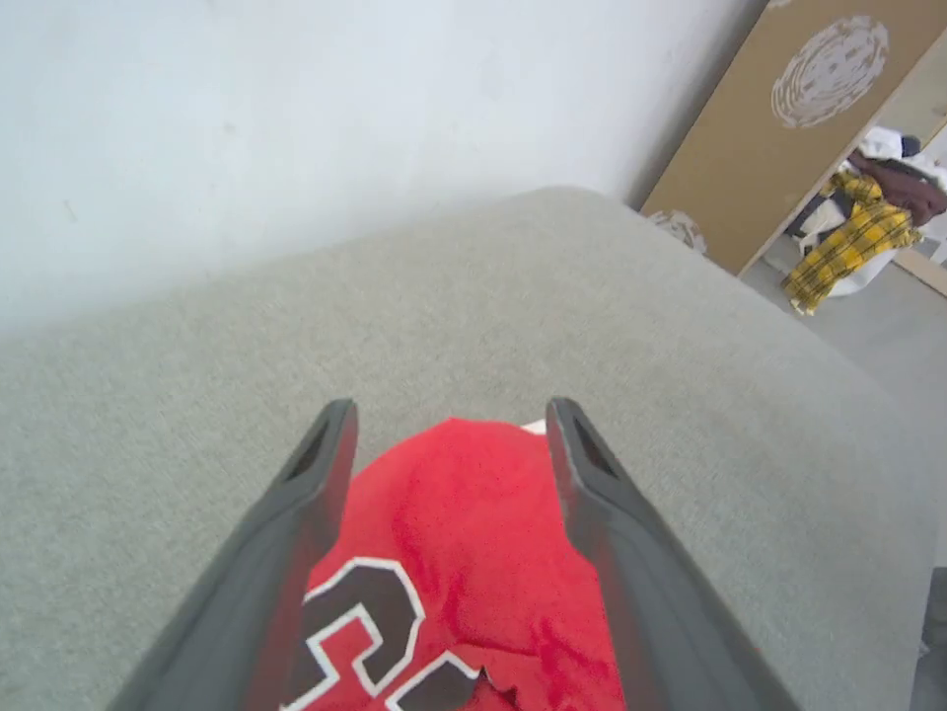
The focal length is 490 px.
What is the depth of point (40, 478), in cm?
21.0
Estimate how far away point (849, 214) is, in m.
1.07
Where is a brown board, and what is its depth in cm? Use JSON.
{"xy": [778, 118], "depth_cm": 80.5}
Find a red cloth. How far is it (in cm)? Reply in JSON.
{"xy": [457, 534], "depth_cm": 18.1}
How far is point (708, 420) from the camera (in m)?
0.34
